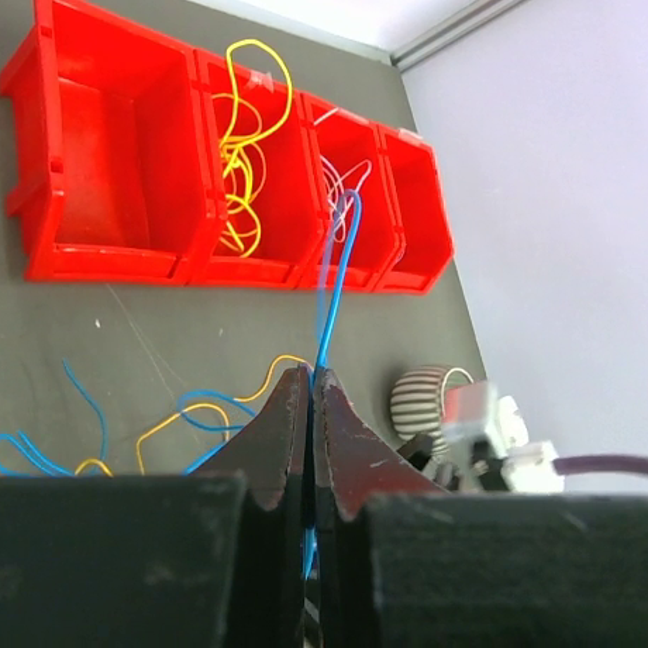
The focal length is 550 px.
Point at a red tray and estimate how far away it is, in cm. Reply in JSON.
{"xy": [117, 200], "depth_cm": 43.4}
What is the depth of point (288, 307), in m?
0.554
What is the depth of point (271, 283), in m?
0.497
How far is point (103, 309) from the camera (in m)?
0.409
